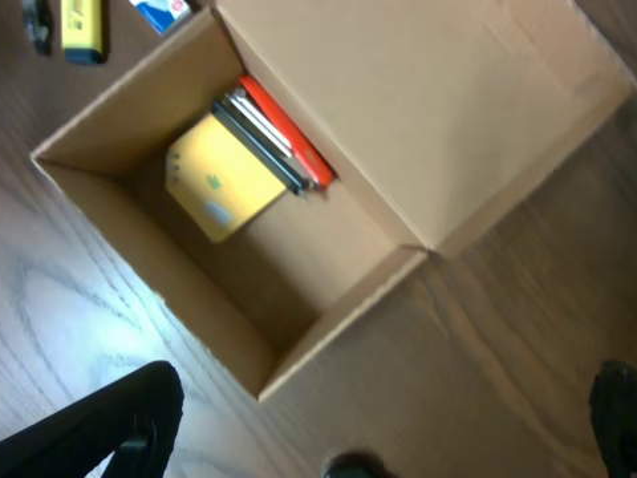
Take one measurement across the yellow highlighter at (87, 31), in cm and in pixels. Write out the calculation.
True size ≈ 2.7 cm
Edge pixels: (63, 31), (101, 31)
Apparent size = 101 - 63 = 38 px
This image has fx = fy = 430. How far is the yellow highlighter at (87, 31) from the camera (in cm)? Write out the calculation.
Distance from the camera = focal length * true size / apparent size = 430 * 2.7 / 38 = 30.6 cm
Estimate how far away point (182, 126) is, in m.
0.33
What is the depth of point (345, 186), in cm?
34.4
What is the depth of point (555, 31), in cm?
23.9
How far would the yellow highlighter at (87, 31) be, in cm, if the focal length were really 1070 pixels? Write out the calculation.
Distance from the camera = focal length * true size / apparent size = 1070 * 2.7 / 38 = 76.0 cm
